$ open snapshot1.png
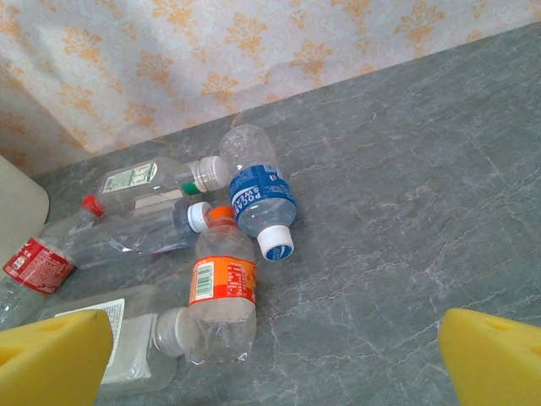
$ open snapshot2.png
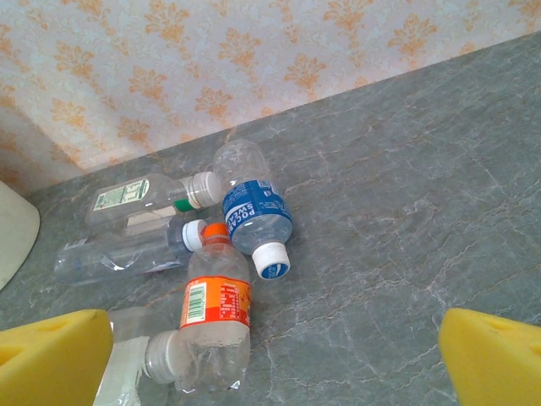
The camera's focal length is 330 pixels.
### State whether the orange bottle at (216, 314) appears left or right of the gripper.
left

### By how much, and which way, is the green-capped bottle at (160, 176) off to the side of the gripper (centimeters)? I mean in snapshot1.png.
left by 13.5

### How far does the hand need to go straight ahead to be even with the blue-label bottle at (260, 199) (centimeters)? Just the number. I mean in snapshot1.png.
20.8

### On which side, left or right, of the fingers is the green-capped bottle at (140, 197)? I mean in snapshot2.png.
left

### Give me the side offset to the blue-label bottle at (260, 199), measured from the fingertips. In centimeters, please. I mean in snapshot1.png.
left by 1.3

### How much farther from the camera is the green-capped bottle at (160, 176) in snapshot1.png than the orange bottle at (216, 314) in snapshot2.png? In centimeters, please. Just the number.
13.3

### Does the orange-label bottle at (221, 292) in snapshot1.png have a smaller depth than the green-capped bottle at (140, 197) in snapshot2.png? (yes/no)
yes

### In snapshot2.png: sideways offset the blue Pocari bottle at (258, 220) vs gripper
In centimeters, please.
left by 1.5

